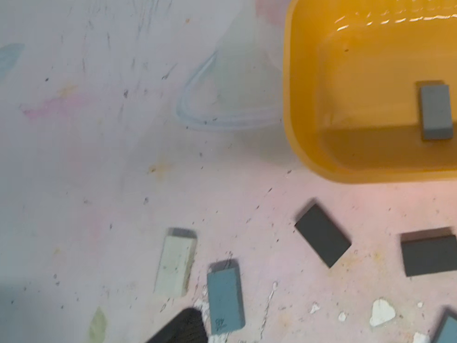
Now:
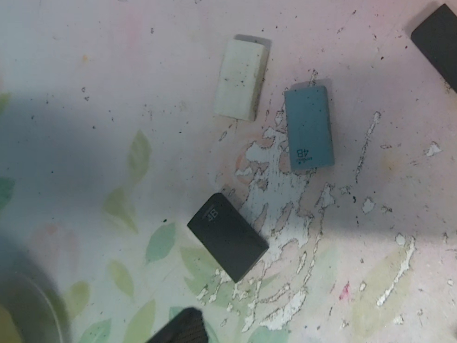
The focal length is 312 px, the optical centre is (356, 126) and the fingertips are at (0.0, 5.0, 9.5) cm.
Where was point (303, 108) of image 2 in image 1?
[220, 286]
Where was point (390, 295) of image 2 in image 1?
out of view
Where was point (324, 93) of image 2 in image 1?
[236, 271]
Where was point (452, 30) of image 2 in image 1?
[320, 222]
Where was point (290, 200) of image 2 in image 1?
out of view
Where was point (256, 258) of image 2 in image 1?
out of view
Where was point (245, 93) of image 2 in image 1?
[178, 277]
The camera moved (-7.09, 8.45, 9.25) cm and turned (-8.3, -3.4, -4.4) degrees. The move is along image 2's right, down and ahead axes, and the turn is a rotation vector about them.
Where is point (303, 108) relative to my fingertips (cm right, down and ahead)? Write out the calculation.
Same point in image 1: (220, 286)
Lens distortion: small, but non-square pixels can throw off triangulation
Depth by eye ≈ 18.0 cm
Right of the camera = (x − centre x) × depth ÷ focal length = (303 − 356) × 18.0 ÷ 312 = -3.1 cm
Down from the camera = (y − centre y) × depth ÷ focal length = (108 − 126) × 18.0 ÷ 312 = -1.0 cm
From the fingertips = (right, down, depth) − fingertips = (-3.1, -1.0, 18.0) − (0.0, 5.0, 9.5) = (-3.1, -6.0, 8.5) cm
If I closed now, would that point be between the fingertips? no
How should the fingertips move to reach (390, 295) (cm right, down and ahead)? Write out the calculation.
Same point in image 1: out of view, so can't triangulate
Depth by eye ≈ 17.4 cm
Right of the camera ≈ 1.9 cm
Down from the camera ≈ 8.8 cm
From the fingertips = (right, down, depth) − fingertips = (1.9, 8.8, 17.4) − (0.0, 5.0, 9.5) = (1.9, 3.8, 7.9) cm
If I closed now, would that point be between the fingertips? no
